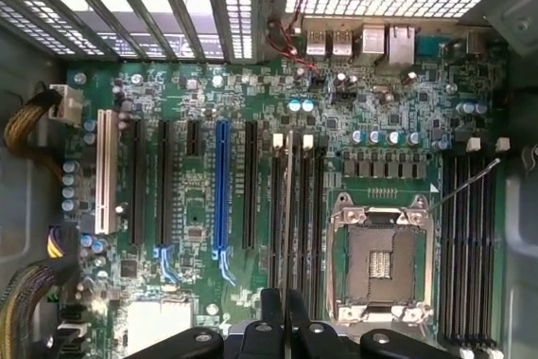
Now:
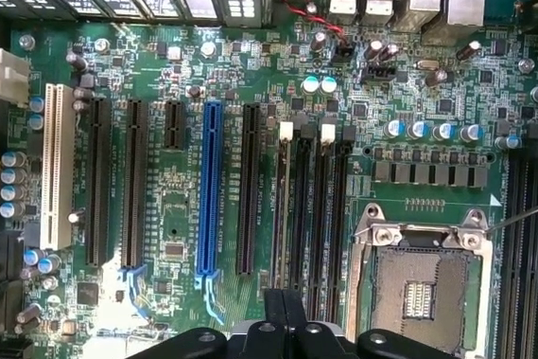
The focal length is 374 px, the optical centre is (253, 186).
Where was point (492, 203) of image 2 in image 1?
[431, 190]
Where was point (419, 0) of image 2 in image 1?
[369, 46]
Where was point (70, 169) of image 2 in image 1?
[115, 173]
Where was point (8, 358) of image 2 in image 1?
[70, 319]
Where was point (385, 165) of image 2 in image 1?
[351, 164]
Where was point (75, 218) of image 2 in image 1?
[120, 209]
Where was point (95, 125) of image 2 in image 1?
[134, 139]
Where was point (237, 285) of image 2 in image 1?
[244, 258]
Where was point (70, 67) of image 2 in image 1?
[113, 96]
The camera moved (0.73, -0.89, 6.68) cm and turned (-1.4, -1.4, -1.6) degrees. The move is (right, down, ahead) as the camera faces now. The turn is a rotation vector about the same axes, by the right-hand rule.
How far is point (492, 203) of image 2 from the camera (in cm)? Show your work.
Match in image 1: (431, 190)
Lens distortion: small
Corrected for the turn = (431, 190) rotated by (1.4, 1.4, 1.6) degrees = (442, 186)
Shift in x = 442 - 492 = -50 px
Pixels from centre = 442 - 253 = 189 px
Depth = (focal length * move right - pixels from centre * move ahead) / shift = (374 * 0.73 - 189 * 6.68) / (-50) = (273.02 - 1262.52) / (-50) = -989.5 / (-50) = 19.8 cm
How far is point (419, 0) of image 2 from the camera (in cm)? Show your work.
Match in image 1: (369, 46)
Lens distortion: small
Corrected for the turn = (369, 46) rotated by (1.4, 1.4, 1.6) degrees = (384, 38)
Shift in y = 38 - 0 = 38 px
Pixels from centre = 38 - 186 = -148 px
Depth = (focal length * move down - pixels from centre * move ahead) / shift = (374 * (-0.89) - (-148) * 6.68) / 38 = (-332.86 - (-988.64)) / 38 = 655.78 / 38 = 17.3 cm
